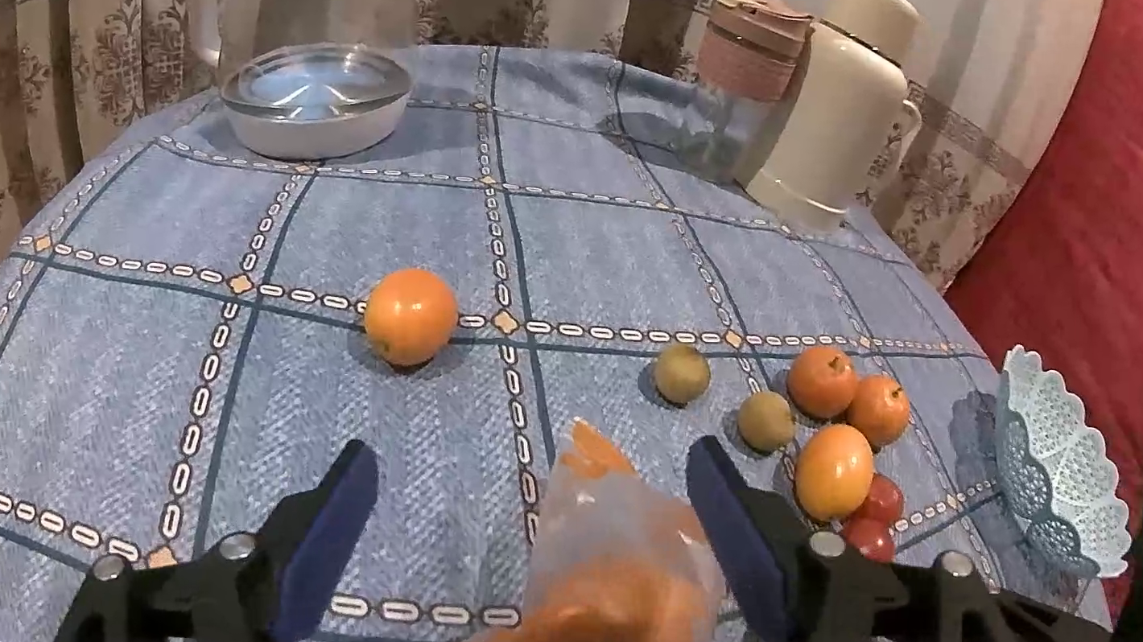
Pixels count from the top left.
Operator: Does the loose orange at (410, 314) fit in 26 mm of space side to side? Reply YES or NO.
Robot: NO
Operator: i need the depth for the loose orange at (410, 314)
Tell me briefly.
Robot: 188 mm, roughly.
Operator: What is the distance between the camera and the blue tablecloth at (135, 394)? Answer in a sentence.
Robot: It's about 144 mm away.
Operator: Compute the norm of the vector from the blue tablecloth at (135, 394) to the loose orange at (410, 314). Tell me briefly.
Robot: Roughly 119 mm.
